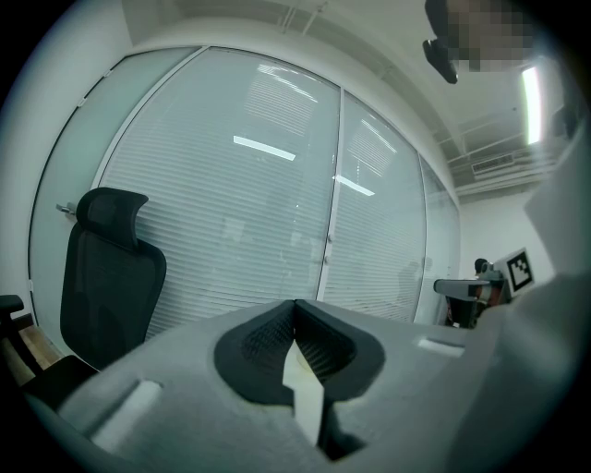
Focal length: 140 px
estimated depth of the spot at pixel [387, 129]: 0.93 m
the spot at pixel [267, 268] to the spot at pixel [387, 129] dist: 1.46 m
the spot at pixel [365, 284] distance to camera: 0.69 m
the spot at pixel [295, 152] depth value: 0.59 m
